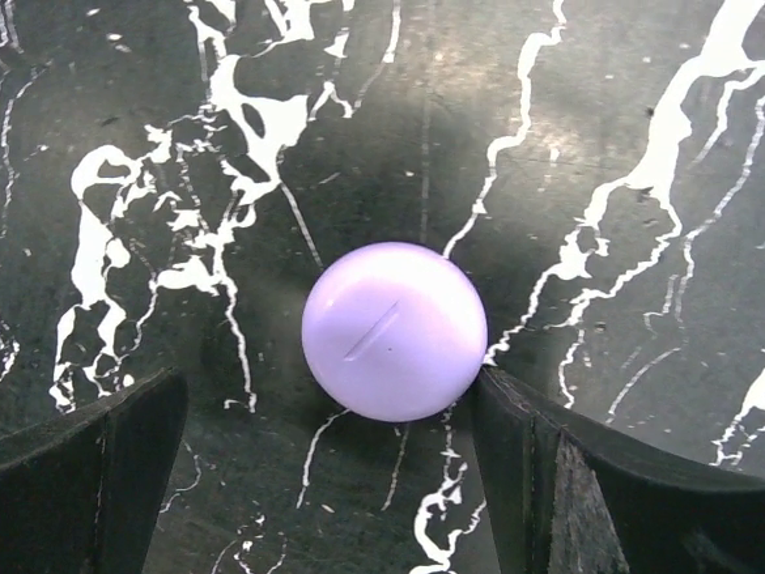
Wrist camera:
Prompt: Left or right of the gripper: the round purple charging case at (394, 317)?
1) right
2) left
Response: 1)

